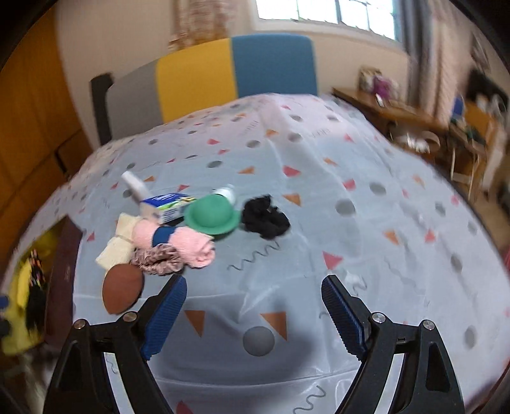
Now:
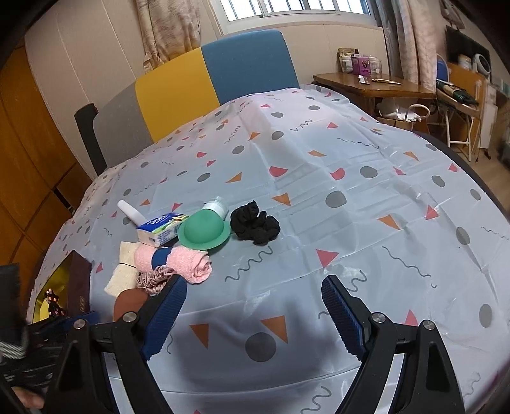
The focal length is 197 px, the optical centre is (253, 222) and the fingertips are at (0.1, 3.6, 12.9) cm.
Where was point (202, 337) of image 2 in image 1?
[196, 324]
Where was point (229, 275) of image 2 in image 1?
[233, 264]
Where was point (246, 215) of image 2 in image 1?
[260, 207]
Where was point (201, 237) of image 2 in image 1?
[209, 221]
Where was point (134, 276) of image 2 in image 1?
[129, 251]
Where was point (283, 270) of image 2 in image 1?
[288, 267]
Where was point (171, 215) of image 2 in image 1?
[179, 195]
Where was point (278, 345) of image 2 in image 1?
[276, 340]
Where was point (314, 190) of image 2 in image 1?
[325, 195]
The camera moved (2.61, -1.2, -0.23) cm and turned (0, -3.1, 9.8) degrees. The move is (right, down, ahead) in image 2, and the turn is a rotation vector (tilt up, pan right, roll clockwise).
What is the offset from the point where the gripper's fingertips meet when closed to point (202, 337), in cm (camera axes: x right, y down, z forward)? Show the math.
In image 1: (196, 324)
Lens distortion: too large to triangulate
Depth ≈ 18.7 cm
Right of the camera ≈ -5.8 cm
Down from the camera ≈ 12.8 cm
Offset = (right, down, depth) - fingertips = (-5.8, 12.8, 18.7) - (0.1, 3.6, 12.9) = (-5.9, 9.2, 5.8) cm
Would the fingertips close on that exact spot? no
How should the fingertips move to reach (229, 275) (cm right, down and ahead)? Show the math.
In image 1: (233, 264)
Lens distortion: small
Without the rotation = (233, 264) rotated by (0, 3.1, -9.8) degrees = (251, 266)
Shift in x = 251 - 229 = 22 px
Pixels from centre = 251 - 253 = -2 px
Depth = (focal length * move right - pixels from centre * move ahead) / shift = (197 * 2.61 - (-2) * (-0.23)) / 22 = (514.17 - 0.46) / 22 = 513.71 / 22 = 23.4 cm
Right of the camera ≈ -2.9 cm
Down from the camera ≈ 6.5 cm
Offset = (right, down, depth) - fingertips = (-2.9, 6.5, 23.4) - (0.1, 3.6, 12.9) = (-3.0, 2.9, 10.5) cm
Would the fingertips close on that exact spot? no
